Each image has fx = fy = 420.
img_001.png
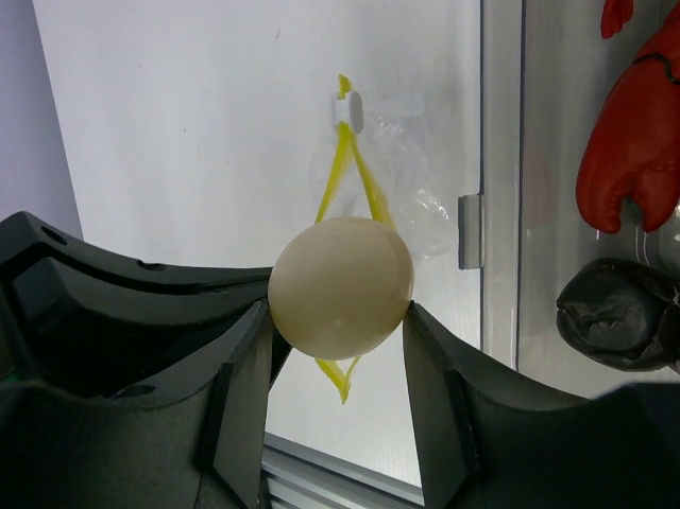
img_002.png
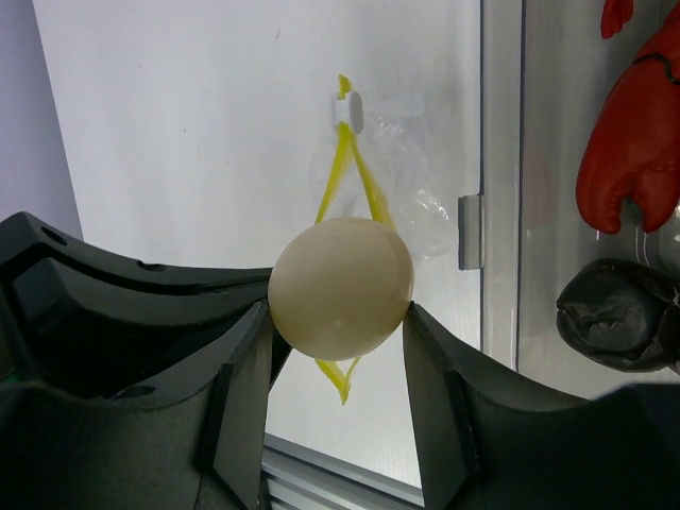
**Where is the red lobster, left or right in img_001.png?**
Right

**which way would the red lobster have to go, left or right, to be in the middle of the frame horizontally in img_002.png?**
Left

